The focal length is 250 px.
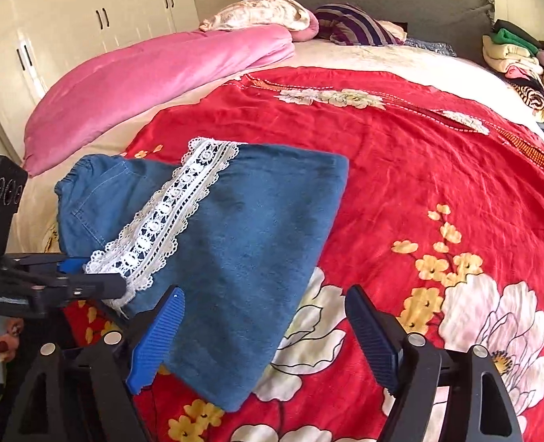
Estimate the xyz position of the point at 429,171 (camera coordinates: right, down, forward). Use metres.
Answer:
(0.181, -0.057, 0.238)

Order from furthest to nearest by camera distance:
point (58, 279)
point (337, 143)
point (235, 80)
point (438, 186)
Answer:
point (235, 80), point (337, 143), point (438, 186), point (58, 279)

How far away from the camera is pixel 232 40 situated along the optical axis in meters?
0.656

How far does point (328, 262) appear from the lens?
17.9 centimetres

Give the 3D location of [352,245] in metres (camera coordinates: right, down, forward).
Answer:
(0.063, 0.019, 0.186)

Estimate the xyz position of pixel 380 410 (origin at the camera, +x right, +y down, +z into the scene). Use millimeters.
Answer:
(67, 113, 106)

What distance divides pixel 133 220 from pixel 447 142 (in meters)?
0.405

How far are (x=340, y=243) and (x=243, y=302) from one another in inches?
3.43

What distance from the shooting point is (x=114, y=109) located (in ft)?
1.709

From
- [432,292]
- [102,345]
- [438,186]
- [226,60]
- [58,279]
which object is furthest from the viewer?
[226,60]

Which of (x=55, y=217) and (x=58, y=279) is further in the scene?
(x=55, y=217)

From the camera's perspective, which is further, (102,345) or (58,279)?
(58,279)

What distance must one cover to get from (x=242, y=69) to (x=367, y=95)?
0.497 meters

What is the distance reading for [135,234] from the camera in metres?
0.198

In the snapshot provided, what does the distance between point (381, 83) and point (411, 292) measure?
50.7 cm

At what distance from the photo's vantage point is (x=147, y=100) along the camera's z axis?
0.573 meters

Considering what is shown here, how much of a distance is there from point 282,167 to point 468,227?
7.58 inches

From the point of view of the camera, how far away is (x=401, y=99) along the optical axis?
400 mm

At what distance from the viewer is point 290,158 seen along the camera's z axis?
23.1 cm

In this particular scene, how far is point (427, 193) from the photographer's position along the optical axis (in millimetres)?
218

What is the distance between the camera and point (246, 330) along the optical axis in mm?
143

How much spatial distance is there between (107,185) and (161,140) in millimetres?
153
